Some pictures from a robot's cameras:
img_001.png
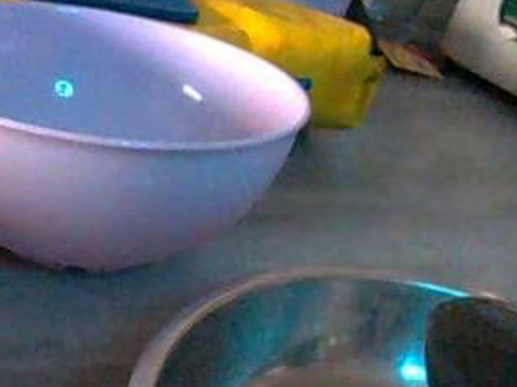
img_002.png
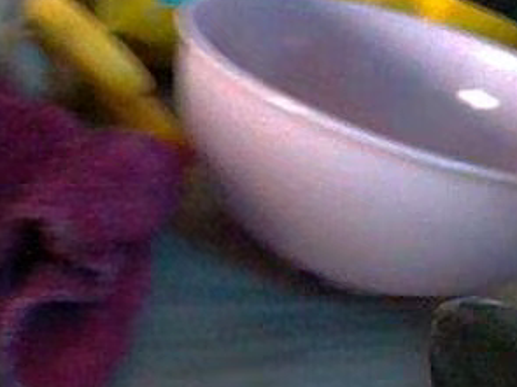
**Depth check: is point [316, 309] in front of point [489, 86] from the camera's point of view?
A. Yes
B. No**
A.

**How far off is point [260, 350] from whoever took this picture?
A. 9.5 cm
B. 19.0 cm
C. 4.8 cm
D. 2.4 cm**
B.

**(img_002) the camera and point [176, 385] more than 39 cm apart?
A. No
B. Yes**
A.

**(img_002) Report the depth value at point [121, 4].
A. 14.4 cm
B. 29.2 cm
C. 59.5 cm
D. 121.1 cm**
B.

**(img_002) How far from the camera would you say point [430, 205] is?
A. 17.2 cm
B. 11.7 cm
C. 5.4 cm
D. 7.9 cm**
A.

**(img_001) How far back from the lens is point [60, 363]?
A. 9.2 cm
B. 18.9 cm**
B.

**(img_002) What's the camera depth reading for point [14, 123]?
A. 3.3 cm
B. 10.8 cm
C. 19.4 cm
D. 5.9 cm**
C.

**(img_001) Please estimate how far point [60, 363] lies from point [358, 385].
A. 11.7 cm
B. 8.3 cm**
B.

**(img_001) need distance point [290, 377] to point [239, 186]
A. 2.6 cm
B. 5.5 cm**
B.

